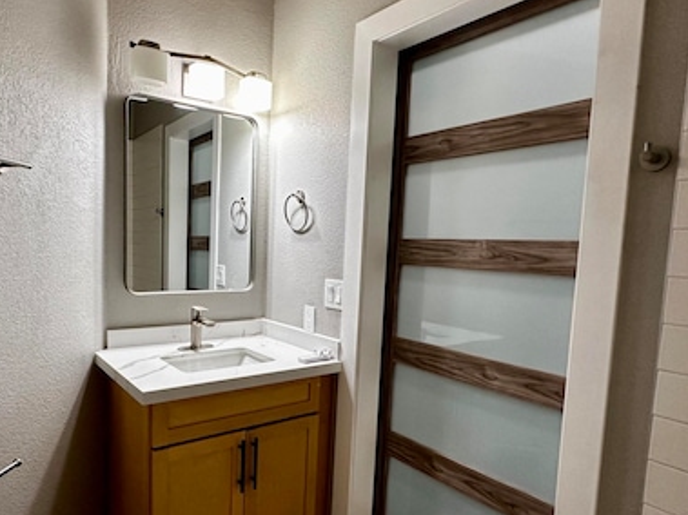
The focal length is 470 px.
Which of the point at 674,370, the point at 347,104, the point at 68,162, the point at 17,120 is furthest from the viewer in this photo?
the point at 347,104

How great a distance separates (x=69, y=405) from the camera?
4.95ft

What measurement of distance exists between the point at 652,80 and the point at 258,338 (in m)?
1.66

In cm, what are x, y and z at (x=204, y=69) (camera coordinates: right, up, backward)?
(-58, 75, -190)

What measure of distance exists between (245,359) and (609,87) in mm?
1502

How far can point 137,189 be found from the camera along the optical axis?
6.06ft

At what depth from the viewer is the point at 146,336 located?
73.7 inches

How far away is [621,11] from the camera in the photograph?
3.68ft

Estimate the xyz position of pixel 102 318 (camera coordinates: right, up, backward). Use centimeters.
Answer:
(-96, -24, -174)

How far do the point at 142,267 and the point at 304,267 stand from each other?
26.7 inches

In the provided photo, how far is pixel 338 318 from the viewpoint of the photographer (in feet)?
6.02

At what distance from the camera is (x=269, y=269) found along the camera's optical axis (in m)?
2.21

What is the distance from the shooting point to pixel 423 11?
153 cm

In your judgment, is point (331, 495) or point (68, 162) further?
point (331, 495)

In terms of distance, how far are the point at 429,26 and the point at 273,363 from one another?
4.06ft

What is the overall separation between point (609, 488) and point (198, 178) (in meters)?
1.76

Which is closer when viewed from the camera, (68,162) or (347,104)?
(68,162)

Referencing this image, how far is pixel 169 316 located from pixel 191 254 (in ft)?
0.95

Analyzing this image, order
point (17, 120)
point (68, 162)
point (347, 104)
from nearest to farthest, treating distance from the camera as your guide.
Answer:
point (17, 120) → point (68, 162) → point (347, 104)

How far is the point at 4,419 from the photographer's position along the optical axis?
1196 mm

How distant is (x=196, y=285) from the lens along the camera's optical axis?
205 centimetres

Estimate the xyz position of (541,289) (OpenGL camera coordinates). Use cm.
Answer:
(54, -10, -141)

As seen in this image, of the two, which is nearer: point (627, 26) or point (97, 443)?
point (627, 26)
